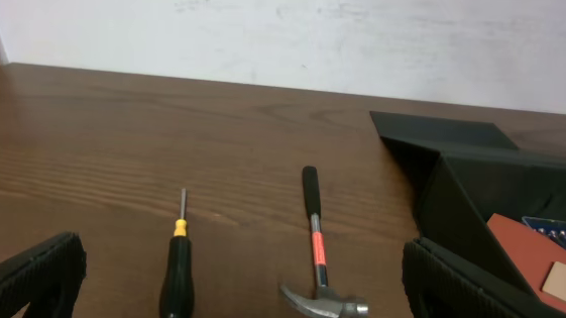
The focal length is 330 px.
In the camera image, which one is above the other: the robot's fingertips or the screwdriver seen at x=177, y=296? The robot's fingertips appear above the screwdriver seen at x=177, y=296 in the camera image.
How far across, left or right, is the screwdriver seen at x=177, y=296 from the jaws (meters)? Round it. 0.05m left, more or less.
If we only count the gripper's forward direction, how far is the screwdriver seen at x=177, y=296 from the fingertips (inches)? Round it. I'd say 4in.
